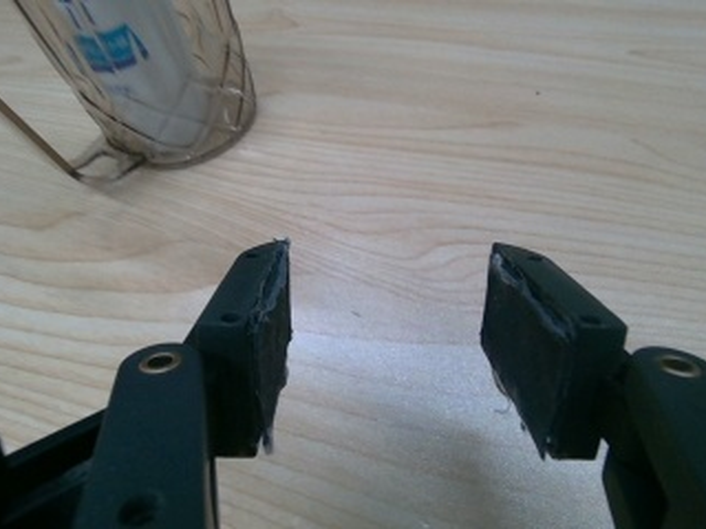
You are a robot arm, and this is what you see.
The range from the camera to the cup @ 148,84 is 177 mm.
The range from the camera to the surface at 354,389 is 143 mm.
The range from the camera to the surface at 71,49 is 164 mm.
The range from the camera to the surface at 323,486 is 128 mm.
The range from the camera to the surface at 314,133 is 214 mm.
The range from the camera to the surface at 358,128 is 212 mm.
